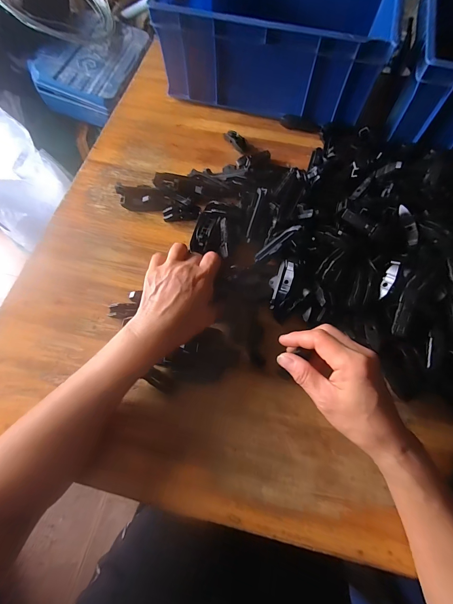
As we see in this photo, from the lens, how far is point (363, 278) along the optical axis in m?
0.327

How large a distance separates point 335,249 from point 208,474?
27.7 cm

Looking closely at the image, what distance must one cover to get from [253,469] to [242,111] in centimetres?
53.8

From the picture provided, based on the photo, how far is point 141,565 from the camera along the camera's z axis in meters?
0.338

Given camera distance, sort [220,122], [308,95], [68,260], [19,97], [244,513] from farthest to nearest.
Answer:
1. [19,97]
2. [220,122]
3. [308,95]
4. [68,260]
5. [244,513]

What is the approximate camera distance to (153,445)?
0.292 meters

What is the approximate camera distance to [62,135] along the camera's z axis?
1.202 metres

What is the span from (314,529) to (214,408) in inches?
5.59

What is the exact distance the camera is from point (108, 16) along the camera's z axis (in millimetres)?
1117

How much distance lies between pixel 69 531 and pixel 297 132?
1.229 m

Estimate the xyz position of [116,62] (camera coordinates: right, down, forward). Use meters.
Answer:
(-0.400, -0.874, 1.053)

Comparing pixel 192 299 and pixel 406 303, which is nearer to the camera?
pixel 192 299

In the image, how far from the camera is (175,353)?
1.066 ft

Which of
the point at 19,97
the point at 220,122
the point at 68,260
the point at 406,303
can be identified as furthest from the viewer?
the point at 19,97

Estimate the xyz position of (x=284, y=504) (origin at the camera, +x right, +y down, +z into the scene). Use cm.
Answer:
(5.6, 19.3, 27.5)

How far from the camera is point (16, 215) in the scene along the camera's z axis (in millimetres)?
512

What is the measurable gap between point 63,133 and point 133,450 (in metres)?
1.380

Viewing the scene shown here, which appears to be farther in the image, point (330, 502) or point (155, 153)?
point (155, 153)

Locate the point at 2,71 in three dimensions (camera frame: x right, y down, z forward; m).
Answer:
(-0.793, -0.816, 1.023)

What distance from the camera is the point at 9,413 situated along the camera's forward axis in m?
0.307

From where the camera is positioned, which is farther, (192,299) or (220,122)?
(220,122)

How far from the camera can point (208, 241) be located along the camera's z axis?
1.226ft

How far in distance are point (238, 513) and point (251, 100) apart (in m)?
0.571
